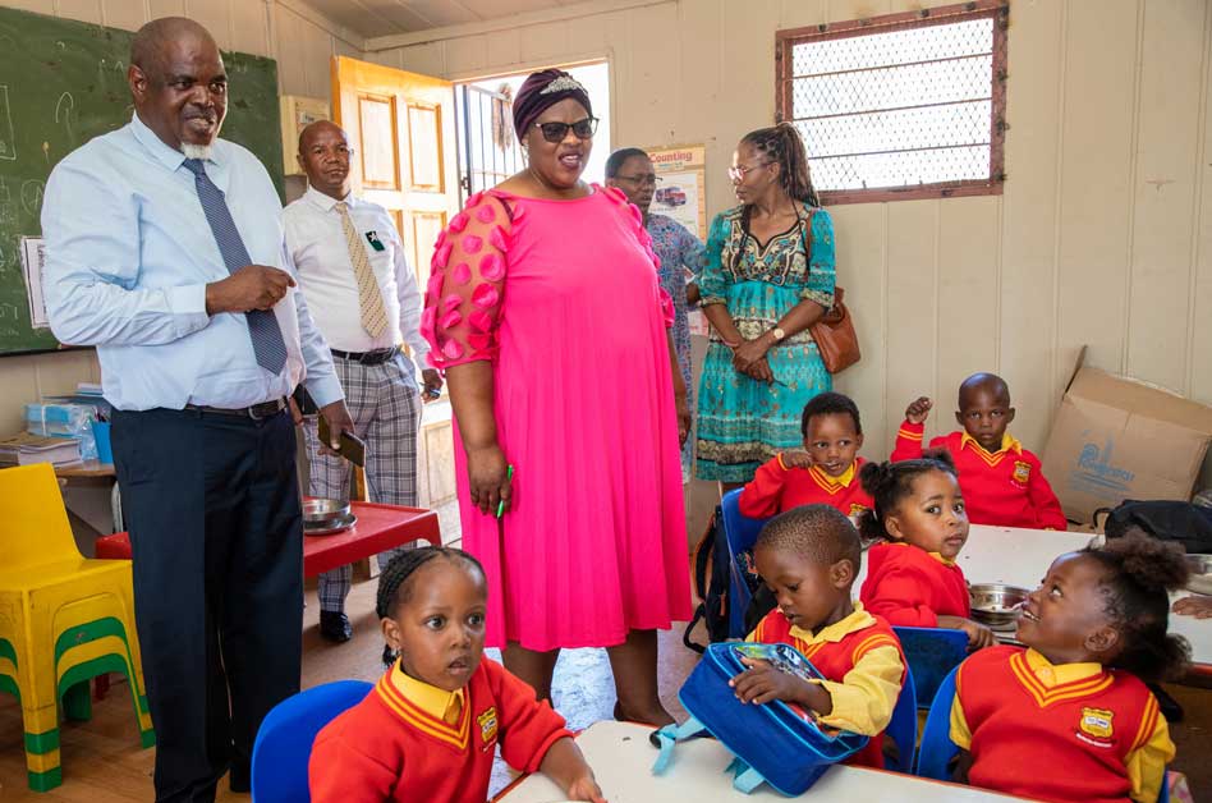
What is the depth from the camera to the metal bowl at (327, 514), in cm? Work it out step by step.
Edge pixels: (303, 515), (351, 512)
Physical span across the line of sight ~ 15.6 cm
Span in pixels = sqrt((351 - 303)**2 + (515 - 512)**2) = 48 px
Focal length ~ 930 px
Distance from the camera = focal length * physical span / span in pixels = 930 * 15.6 / 48 = 302.2 cm
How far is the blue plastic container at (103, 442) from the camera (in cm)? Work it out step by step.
Edge pixels: (100, 419), (104, 464)
Physical span across the line of sight ~ 17.0 cm
Span in pixels = sqrt((104 - 100)**2 + (464 - 419)**2) = 45 px
Distance from the camera = focal length * physical span / span in pixels = 930 * 17.0 / 45 = 351.3 cm
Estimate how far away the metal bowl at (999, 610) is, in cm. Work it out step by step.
Edge pixels: (968, 591), (1029, 591)
Physical span across the line of sight ~ 13.3 cm
Span in pixels = 1029 - 968 = 61 px
Distance from the camera = focal length * physical span / span in pixels = 930 * 13.3 / 61 = 202.8 cm
